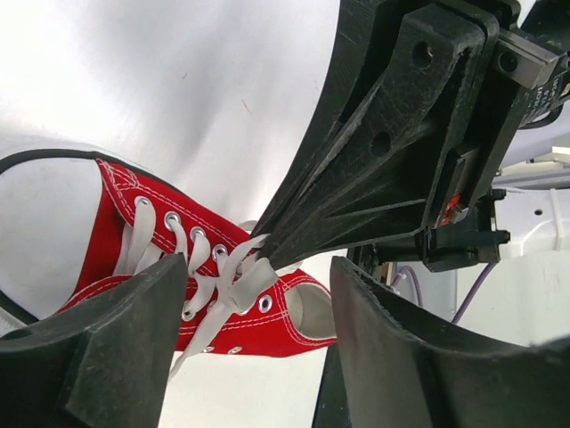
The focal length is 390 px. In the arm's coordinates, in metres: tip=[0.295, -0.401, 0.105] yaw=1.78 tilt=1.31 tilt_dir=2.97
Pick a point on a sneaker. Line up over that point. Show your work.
Sneaker: pixel (36, 218)
Spot straight below the gripper: (116, 271)
Error right in the picture ≈ -0.062 m
Error up in the picture ≈ 0.012 m
Picture right, in the arm's axes = (cos(yaw), sin(yaw)) = (cos(1.78), sin(1.78)) = (-0.208, 0.978)
Picture up, in the arm's axes = (-sin(yaw), cos(yaw)) = (-0.978, -0.208)
Move = error right × picture right + error up × picture up = -0.062 × (-0.208, 0.978) + 0.012 × (-0.978, -0.208) = (0.001, -0.063) m
Target = tip + move = (0.295, -0.401) + (0.001, -0.063) = (0.296, -0.464) m
Length of the move = √(0.001² + (-0.063)²) = 0.063 m
Lined up before the move (within 0.02 m)? 0.063 ≥ 0.02, so no
